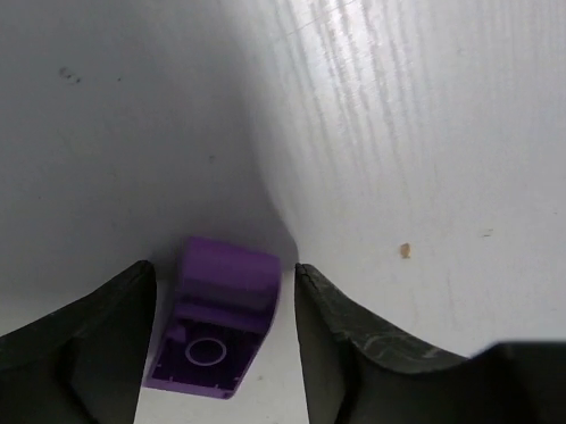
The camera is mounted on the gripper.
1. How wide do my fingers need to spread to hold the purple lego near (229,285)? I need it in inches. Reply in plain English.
To fit around the purple lego near (229,285), the fingers should spread 1.2 in.
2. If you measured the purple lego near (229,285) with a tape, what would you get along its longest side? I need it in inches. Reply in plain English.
The longest side of the purple lego near (229,285) is approximately 2.1 in.
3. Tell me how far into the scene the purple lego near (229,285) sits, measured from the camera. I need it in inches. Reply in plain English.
The purple lego near (229,285) lies at roughly 5.3 in from the camera.
